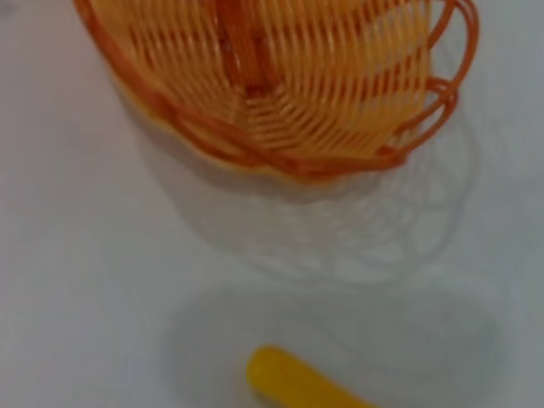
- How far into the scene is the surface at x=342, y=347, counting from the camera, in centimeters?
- 23.3 centimeters
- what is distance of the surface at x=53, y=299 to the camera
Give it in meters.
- 0.220 meters
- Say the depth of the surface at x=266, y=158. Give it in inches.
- 8.2 inches
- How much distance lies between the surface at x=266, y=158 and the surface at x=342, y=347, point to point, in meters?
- 0.065 meters
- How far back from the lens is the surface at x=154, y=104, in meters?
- 0.206 meters
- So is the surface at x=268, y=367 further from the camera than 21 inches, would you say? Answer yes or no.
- No
